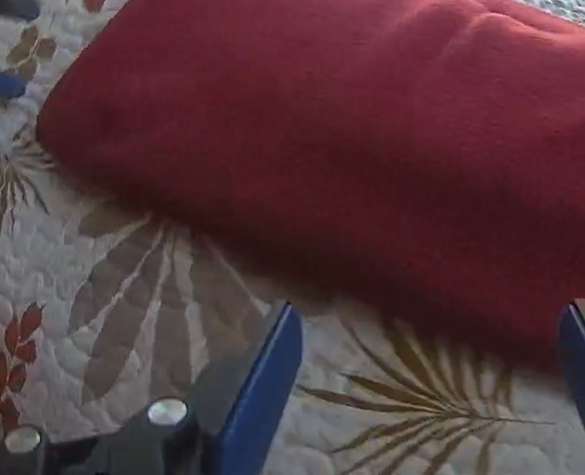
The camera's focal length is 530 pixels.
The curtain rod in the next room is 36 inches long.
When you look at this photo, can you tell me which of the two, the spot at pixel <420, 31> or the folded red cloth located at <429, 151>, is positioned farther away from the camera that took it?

the spot at pixel <420, 31>

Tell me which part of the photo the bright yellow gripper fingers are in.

The bottom; they're blue and black, not yellow.

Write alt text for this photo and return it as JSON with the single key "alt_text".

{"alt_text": "A folded red cloth lies on a quilted, leaf-print cover, with blue-edged gripper fingers in the foreground."}

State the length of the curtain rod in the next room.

The curtain rod in the next room is 36 inches long.

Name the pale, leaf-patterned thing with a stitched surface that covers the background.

A quilted bedspread

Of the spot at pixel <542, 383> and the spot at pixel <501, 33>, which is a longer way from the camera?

the spot at pixel <501, 33>

